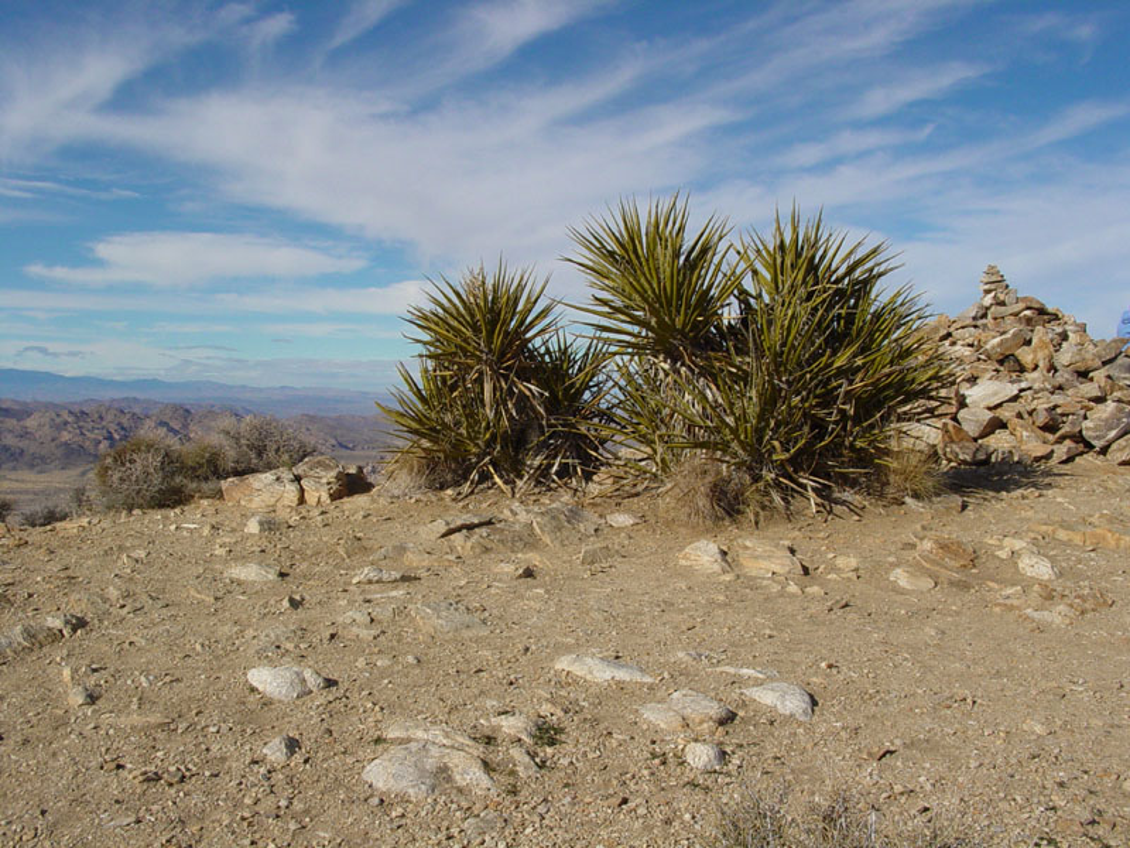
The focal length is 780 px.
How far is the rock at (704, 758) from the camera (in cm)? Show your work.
Edges: (683, 756), (725, 756)
Real span ~ 17.9 cm
Apparent span = 725 - 683 = 42 px
Distance = focal length * real span / apparent span = 780 * 17.9 / 42 = 332.4 cm
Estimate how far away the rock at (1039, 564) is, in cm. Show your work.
Edges: (1016, 561), (1057, 572)
Real span ~ 34.0 cm
Apparent span = sqrt((1057 - 1016)**2 + (572 - 561)**2) = 42 px
Distance = focal length * real span / apparent span = 780 * 34.0 / 42 = 631.4 cm
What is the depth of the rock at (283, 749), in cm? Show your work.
Edges: (292, 736), (268, 762)
Real span ~ 15.5 cm
Apparent span = sqrt((292 - 268)**2 + (762 - 736)**2) = 35 px
Distance = focal length * real span / apparent span = 780 * 15.5 / 35 = 345.4 cm
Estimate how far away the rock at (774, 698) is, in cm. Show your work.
Edges: (742, 689), (814, 712)
Real span ~ 37.7 cm
Apparent span = sqrt((814 - 742)**2 + (712 - 689)**2) = 76 px
Distance = focal length * real span / apparent span = 780 * 37.7 / 76 = 386.9 cm
